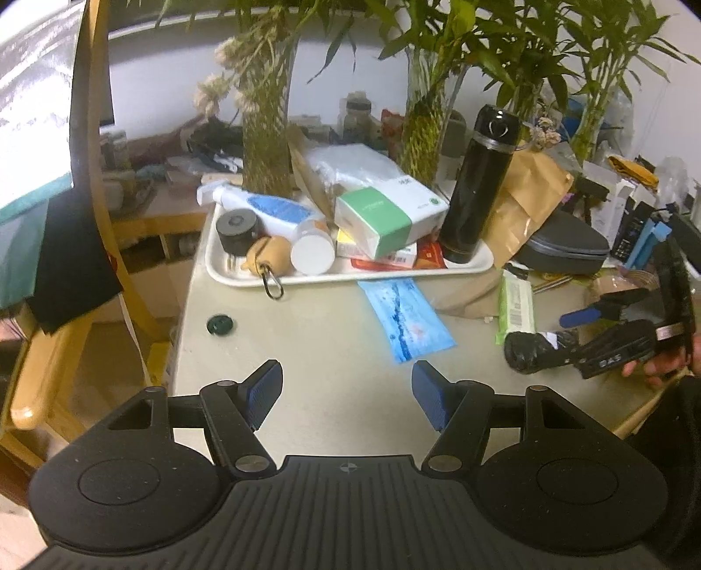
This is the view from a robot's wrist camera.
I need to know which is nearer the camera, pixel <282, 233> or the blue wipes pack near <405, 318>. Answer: The blue wipes pack near <405, 318>
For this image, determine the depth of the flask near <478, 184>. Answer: 398 millimeters
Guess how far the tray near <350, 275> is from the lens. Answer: 408 millimeters
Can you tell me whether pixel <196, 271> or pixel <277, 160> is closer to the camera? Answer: Pixel <196, 271>
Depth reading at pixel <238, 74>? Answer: 214 millimeters
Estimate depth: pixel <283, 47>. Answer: 348 millimeters
